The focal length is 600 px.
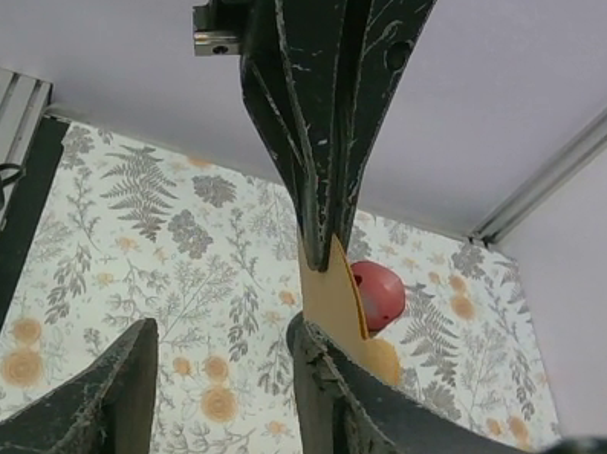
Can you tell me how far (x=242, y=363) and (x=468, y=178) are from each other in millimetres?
491

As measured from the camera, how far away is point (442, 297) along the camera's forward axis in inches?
34.18

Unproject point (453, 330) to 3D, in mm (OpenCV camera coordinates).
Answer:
(202, 142, 836)

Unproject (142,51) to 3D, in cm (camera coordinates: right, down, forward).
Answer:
(-20.5, -22.4, 75.8)

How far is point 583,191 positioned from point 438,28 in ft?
1.092

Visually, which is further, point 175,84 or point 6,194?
point 175,84

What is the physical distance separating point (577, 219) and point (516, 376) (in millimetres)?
244

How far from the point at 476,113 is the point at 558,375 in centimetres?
37.5

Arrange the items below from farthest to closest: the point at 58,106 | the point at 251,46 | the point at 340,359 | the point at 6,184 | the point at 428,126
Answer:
1. the point at 428,126
2. the point at 58,106
3. the point at 6,184
4. the point at 251,46
5. the point at 340,359

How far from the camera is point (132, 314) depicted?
63.5 cm

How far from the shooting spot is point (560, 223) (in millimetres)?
923

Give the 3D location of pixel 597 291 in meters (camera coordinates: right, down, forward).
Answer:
(0.385, 0.086, 0.834)

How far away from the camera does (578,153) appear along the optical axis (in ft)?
2.955

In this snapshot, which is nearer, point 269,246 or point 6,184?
point 6,184

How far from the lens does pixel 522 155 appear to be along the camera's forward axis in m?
0.925

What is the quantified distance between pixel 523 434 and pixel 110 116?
2.276ft

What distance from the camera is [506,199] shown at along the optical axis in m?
0.997

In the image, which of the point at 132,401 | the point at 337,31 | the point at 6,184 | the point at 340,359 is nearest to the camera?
the point at 132,401

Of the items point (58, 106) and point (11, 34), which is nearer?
point (11, 34)

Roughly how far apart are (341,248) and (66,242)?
523mm

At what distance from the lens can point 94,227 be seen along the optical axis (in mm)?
681

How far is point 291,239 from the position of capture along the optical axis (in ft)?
2.653

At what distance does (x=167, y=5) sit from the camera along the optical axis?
71.2 centimetres
